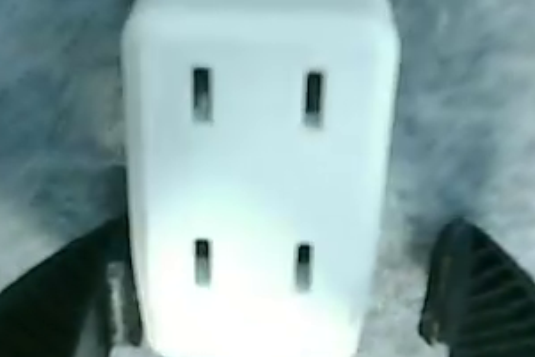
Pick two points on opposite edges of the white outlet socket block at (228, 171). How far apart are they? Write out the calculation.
Physical size: about 3.2 cm
Opposite edges: (129, 170), (385, 175)
Size in pixels = sqrt((385 - 129)^2 + (175 - 170)^2) = 256 px
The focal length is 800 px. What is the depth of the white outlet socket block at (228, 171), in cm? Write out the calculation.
Depth = focal length * physical size / size in pixels = 800 * 3.2 / 256 = 10.0 cm
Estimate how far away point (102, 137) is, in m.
0.118
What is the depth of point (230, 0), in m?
0.093
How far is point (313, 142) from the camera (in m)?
0.097
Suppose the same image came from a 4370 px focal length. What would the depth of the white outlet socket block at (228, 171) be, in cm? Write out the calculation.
Depth = focal length * physical size / size in pixels = 4370 * 3.2 / 256 = 54.6 cm
